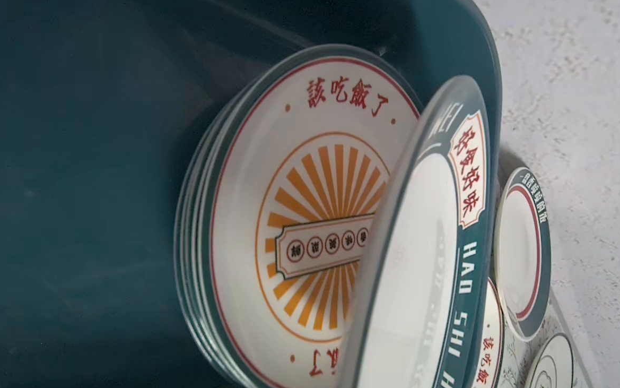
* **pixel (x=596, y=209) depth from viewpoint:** 15.7 in
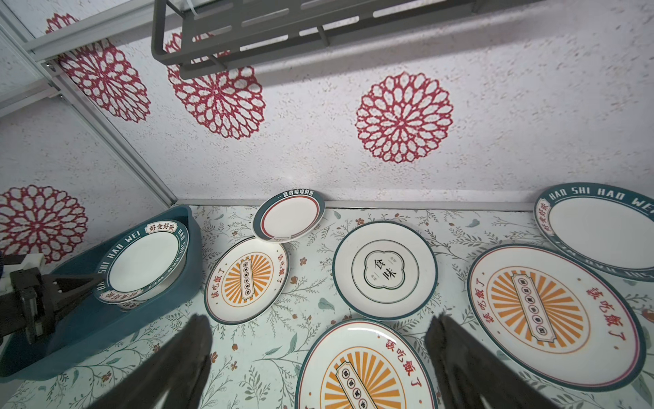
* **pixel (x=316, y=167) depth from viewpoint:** 21.6 in
